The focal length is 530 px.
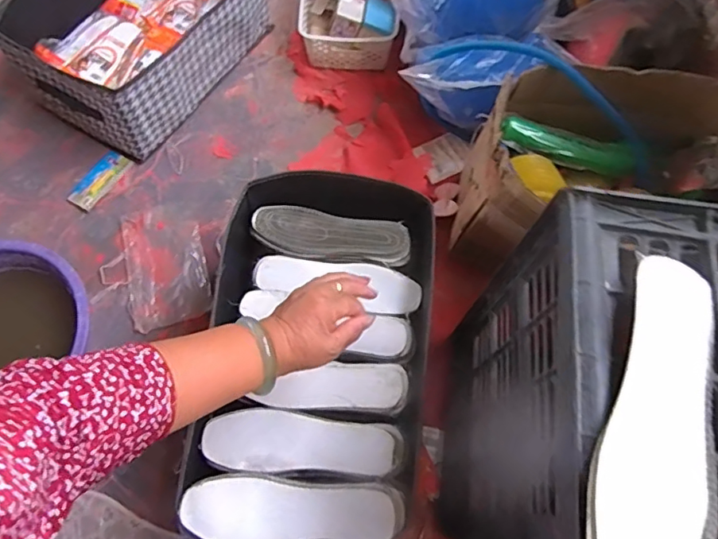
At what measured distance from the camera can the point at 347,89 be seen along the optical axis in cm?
103.7

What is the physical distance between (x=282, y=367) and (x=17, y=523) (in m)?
0.251

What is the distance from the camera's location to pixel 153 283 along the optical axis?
0.866m

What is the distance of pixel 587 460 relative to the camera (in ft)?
1.131

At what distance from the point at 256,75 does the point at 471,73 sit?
1.486ft

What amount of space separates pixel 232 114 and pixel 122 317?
1.418 ft

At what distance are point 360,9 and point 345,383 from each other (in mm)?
731

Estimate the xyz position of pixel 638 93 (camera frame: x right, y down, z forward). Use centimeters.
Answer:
(39.8, -25.3, 76.5)

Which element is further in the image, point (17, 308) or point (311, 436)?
point (17, 308)

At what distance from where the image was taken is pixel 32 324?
2.867ft

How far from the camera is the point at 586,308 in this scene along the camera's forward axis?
38.6cm

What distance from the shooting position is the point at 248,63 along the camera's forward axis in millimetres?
1065

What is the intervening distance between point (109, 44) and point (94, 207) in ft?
1.068

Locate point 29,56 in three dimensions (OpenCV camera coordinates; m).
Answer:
(-0.548, -0.355, 0.834)

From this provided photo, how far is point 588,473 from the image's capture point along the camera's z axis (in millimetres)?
338

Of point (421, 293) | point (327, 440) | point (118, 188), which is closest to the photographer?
point (327, 440)

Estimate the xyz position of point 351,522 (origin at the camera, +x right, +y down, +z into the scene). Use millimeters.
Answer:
(-9, 273, 593)

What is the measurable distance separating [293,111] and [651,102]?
2.002ft

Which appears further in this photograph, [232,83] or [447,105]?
[232,83]

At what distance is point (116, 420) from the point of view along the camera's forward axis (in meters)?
0.393

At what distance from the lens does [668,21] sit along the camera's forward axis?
889 millimetres

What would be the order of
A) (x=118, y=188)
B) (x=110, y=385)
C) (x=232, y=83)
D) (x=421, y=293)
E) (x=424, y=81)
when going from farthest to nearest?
(x=232, y=83) → (x=118, y=188) → (x=424, y=81) → (x=421, y=293) → (x=110, y=385)
